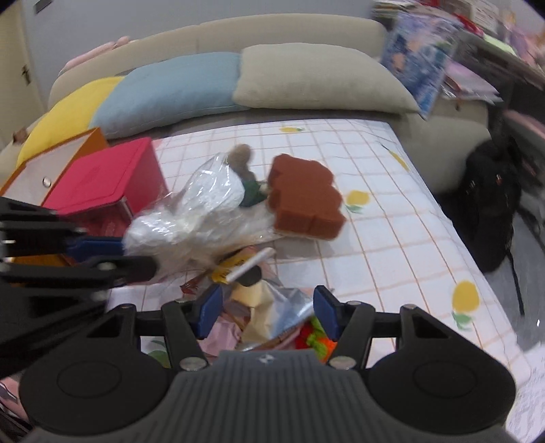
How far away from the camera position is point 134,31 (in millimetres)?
924

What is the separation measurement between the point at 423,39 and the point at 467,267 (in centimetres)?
66.3

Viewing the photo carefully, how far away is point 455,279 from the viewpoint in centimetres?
22.7

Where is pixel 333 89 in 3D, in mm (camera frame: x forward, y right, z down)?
(487, 142, -308)

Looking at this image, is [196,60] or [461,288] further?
[196,60]

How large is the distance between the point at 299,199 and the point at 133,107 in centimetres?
51.2

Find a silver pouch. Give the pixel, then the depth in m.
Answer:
[290, 307], 0.174 m

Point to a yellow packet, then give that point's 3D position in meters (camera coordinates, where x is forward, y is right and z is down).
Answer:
(230, 265), at (0.155, -0.024, 0.022)

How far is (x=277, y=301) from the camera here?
17.4 centimetres

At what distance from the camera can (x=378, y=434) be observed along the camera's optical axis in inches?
1.26

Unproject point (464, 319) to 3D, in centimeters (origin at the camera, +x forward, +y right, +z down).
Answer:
(19.3, 20.2, 9.3)

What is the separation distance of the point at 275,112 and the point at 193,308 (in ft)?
1.76

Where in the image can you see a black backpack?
(494,198)

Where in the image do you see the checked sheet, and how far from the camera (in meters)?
(392,239), 0.277 meters

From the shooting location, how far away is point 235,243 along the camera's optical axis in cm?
15.0

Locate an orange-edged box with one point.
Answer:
(51, 164)

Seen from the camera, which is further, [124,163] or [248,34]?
[248,34]

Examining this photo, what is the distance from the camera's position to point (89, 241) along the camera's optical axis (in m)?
0.14

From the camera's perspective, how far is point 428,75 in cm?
51.4

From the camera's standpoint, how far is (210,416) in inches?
1.53

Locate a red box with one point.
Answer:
[102, 177]

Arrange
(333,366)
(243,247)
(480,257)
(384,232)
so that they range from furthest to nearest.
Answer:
(480,257), (384,232), (243,247), (333,366)

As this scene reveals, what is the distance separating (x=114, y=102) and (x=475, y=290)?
2.692ft
